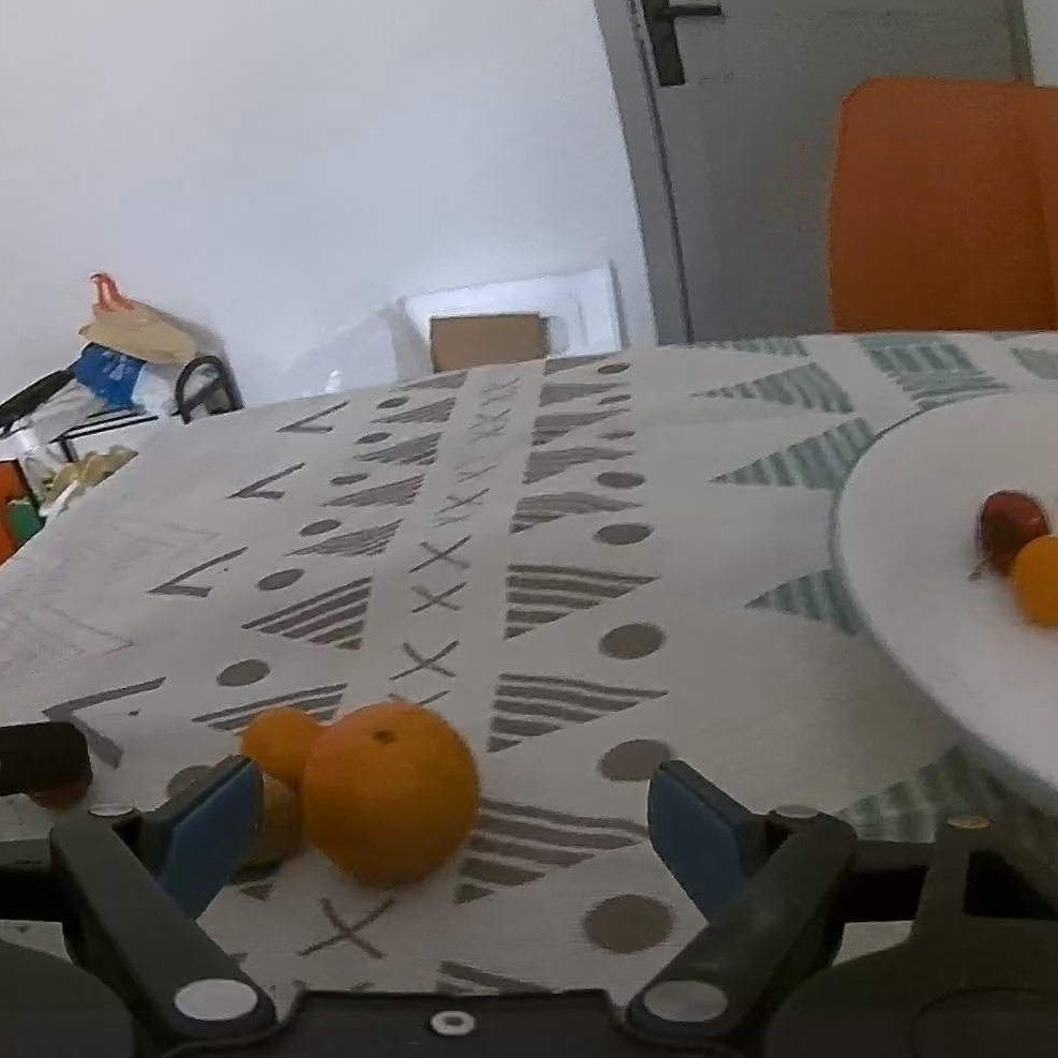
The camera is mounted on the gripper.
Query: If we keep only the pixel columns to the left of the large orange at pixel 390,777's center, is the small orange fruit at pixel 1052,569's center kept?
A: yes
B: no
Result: B
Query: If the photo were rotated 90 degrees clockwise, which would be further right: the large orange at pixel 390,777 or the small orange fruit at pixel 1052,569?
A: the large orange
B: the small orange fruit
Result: B
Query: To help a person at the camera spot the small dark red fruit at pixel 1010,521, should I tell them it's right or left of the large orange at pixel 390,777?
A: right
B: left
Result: A
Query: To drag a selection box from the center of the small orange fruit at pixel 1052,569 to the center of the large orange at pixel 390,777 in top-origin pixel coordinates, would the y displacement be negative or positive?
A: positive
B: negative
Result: A
